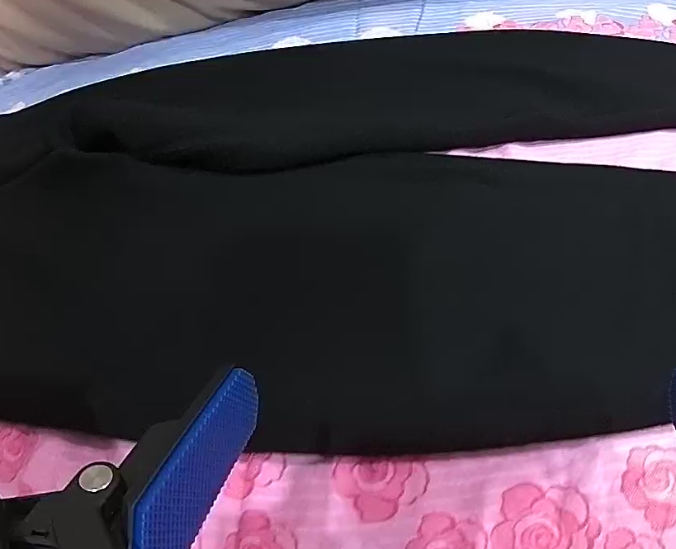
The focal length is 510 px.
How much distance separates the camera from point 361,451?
0.194m

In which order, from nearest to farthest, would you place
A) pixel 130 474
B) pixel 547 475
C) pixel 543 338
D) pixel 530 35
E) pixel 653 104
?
pixel 130 474 < pixel 547 475 < pixel 543 338 < pixel 653 104 < pixel 530 35

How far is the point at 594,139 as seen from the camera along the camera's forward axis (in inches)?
11.96

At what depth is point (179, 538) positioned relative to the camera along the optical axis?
0.083 meters

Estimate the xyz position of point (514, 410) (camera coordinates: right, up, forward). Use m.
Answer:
(0.068, -0.056, 0.190)

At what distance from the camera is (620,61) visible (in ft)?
1.115

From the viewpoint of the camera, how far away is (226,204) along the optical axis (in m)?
0.298

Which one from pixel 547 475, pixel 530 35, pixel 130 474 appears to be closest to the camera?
pixel 130 474

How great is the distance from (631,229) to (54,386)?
320 mm

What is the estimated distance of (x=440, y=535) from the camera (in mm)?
167

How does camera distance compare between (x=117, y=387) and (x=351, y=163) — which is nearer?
(x=117, y=387)

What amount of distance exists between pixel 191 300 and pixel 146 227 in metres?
0.070

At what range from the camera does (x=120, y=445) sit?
225mm

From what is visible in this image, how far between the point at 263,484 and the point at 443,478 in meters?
0.071

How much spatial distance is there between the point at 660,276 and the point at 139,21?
1.998 ft

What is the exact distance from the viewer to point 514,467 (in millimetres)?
178

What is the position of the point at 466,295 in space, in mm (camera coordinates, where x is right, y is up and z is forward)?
(59, -10, 229)

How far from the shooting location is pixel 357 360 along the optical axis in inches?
8.63

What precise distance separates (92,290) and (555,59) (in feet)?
1.215

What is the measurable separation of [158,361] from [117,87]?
0.329m

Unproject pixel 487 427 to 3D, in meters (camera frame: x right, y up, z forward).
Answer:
(0.056, -0.061, 0.189)

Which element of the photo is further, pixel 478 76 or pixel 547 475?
pixel 478 76
